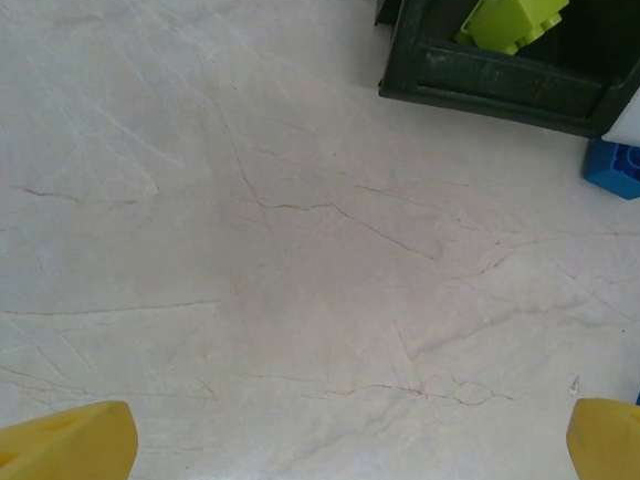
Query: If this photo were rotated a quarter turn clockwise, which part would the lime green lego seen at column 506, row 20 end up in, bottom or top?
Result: Bottom.
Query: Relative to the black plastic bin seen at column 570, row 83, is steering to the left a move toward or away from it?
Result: Away from.
